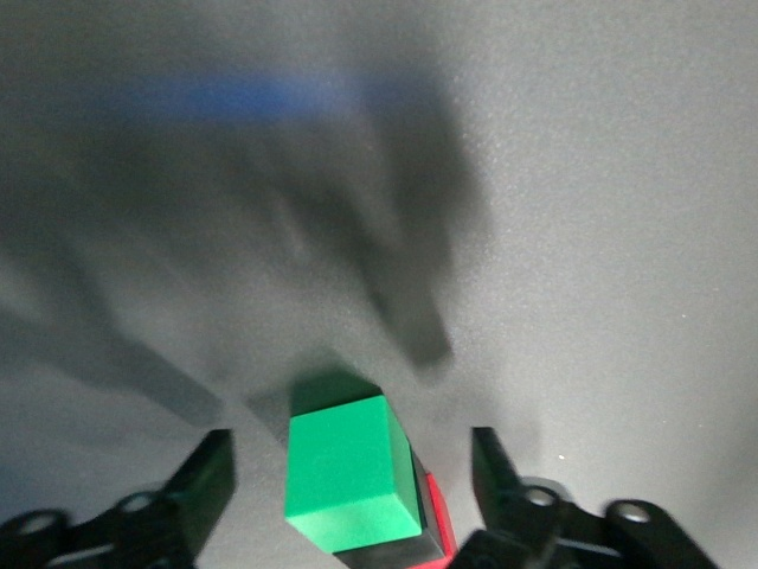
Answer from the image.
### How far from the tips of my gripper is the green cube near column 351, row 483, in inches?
1.3 in

